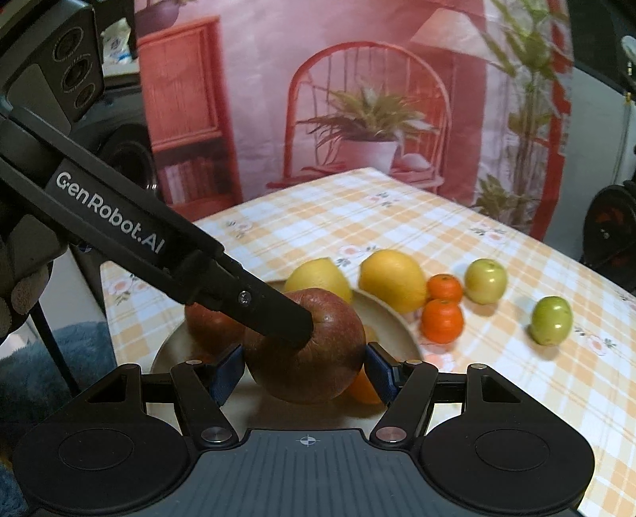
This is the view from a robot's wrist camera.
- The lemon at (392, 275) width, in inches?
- It's about 2.5 inches across.
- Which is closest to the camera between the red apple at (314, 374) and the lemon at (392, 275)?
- The red apple is closer.
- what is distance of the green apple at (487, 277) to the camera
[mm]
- Approximately 244 millimeters.
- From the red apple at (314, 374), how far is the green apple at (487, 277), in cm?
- ~21.2 centimeters
